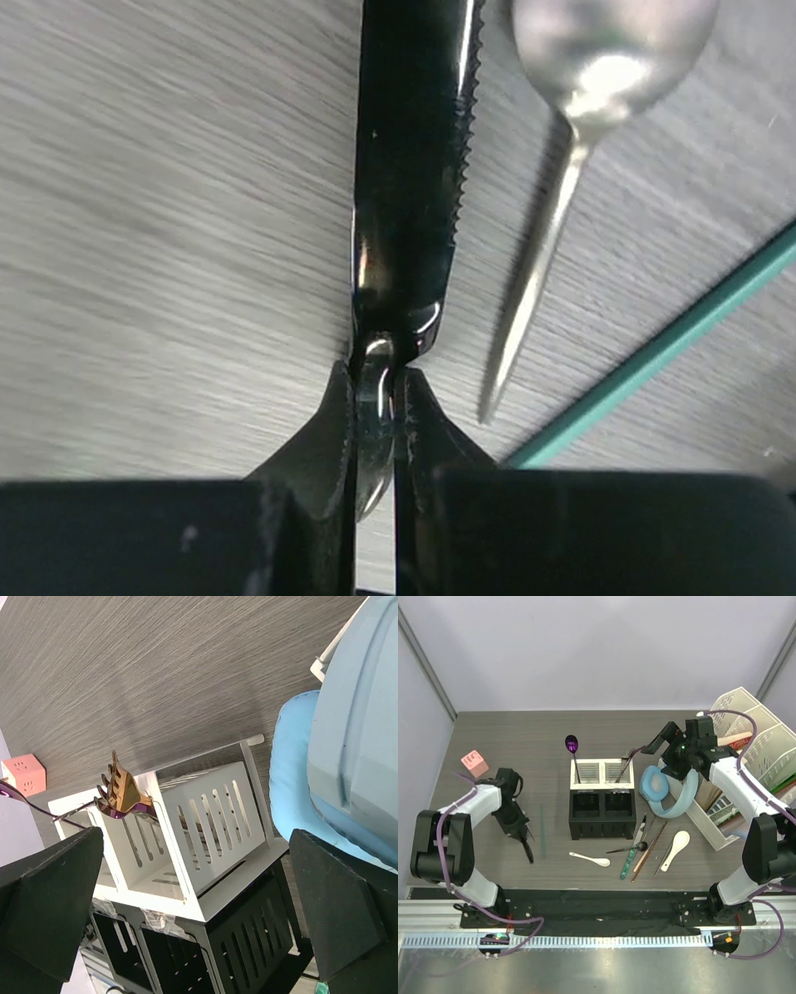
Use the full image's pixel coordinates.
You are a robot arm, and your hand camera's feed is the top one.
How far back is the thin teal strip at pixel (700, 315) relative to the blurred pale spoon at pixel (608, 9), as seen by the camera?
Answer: 4.8 centimeters.
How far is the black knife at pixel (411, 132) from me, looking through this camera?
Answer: 9.8 centimeters.
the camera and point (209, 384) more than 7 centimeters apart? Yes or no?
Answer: Yes.
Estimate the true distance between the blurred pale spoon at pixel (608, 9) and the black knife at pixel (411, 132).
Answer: 3.5 centimeters.
